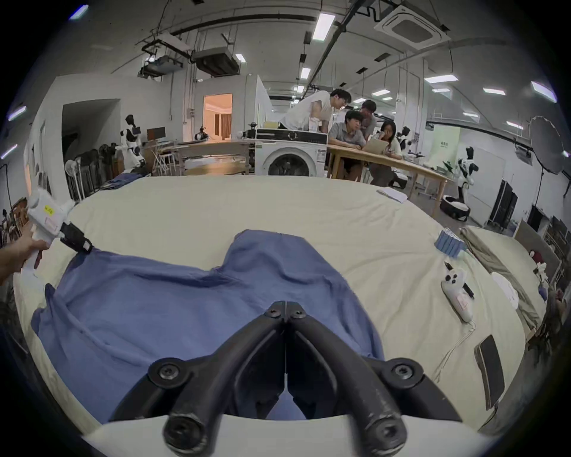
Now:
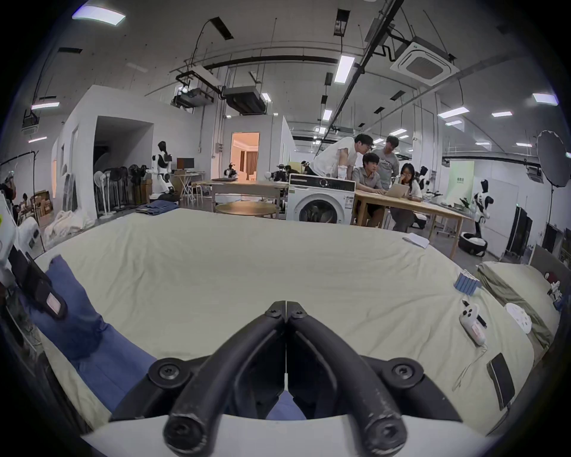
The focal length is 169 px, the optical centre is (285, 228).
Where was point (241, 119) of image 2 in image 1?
[213, 81]
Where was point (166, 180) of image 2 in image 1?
[136, 154]
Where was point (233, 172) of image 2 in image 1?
[204, 136]
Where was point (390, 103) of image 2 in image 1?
[373, 64]
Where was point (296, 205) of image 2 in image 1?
[264, 160]
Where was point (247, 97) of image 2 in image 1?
[218, 58]
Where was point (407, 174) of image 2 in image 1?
[388, 131]
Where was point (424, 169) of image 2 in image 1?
[406, 129]
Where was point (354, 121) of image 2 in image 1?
[335, 80]
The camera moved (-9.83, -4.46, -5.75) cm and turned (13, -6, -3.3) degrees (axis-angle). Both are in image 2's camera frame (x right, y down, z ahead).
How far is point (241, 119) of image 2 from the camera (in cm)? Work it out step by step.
Same point in image 1: (213, 81)
Lens distortion: too large to triangulate
Depth by eye ≈ 548.6 cm
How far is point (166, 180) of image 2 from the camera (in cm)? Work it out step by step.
Same point in image 1: (136, 154)
Lens distortion: too large to triangulate
Depth by eye ≈ 308.3 cm
